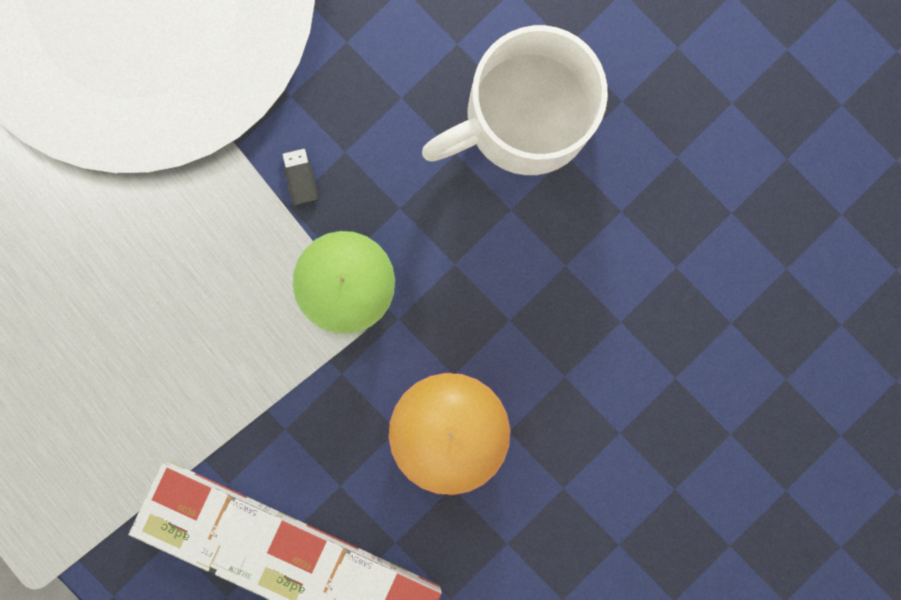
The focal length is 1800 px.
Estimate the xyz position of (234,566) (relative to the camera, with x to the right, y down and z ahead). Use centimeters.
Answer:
(-13.1, 16.2, 109.0)

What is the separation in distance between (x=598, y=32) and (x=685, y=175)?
108mm

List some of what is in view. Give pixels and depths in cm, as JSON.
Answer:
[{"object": "mug", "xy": [530, 102], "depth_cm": 114.5}, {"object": "plug", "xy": [299, 178], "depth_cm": 113.4}]

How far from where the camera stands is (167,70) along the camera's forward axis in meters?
1.14

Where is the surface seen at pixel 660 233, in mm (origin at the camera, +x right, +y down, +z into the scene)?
(134, -42, 1148)

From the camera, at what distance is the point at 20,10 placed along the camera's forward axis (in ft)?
3.73

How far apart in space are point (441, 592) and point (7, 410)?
296 millimetres

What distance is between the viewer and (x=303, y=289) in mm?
1090

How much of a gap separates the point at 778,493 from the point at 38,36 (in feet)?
1.81

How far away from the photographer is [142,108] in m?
1.14

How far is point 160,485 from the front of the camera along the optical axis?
42.94 inches

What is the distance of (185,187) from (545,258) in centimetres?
23.3

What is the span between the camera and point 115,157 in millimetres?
1120

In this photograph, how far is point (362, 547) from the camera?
113.4cm

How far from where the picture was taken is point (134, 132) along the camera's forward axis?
1.13 meters
